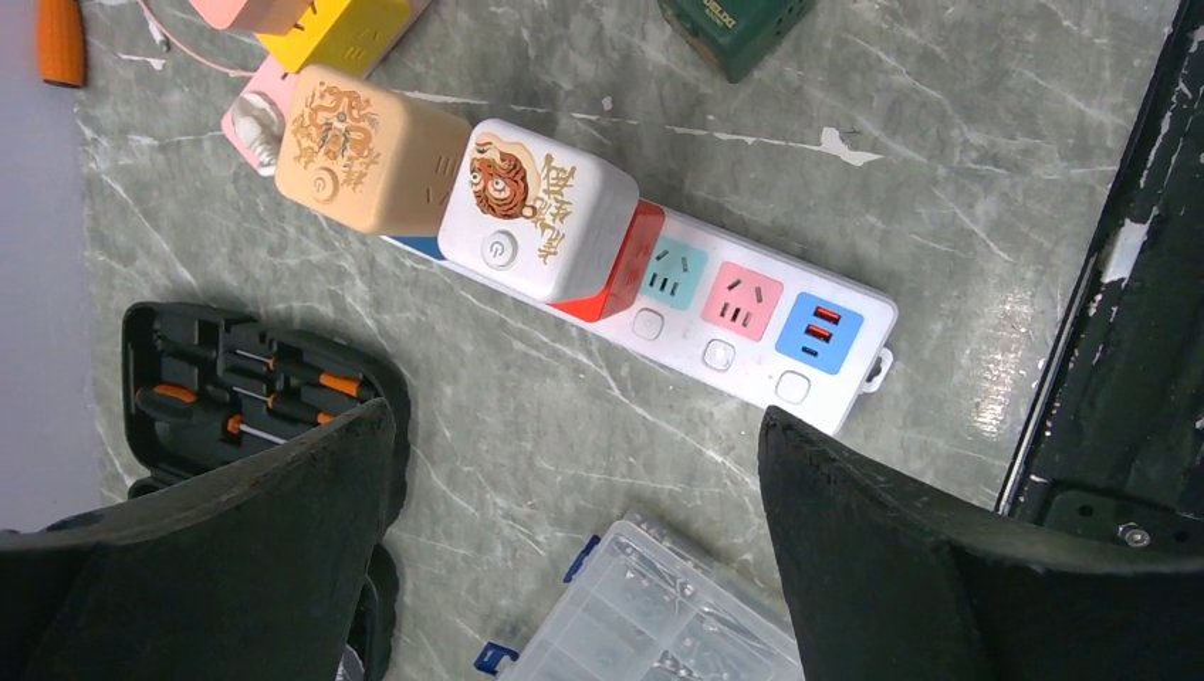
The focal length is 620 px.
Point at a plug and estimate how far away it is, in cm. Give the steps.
Location: (541, 209)
Edges: (507, 288), (564, 145)
Span in pixels = √((564 − 507)² + (288 − 145)²) = 154 px
Actual span ≈ 5.5 cm
Depth = focal length × actual span / span in pixels = 620 × 5.5 / 154 = 22.1 cm
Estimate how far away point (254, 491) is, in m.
0.09
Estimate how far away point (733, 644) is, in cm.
35.0
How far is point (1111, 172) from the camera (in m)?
0.28
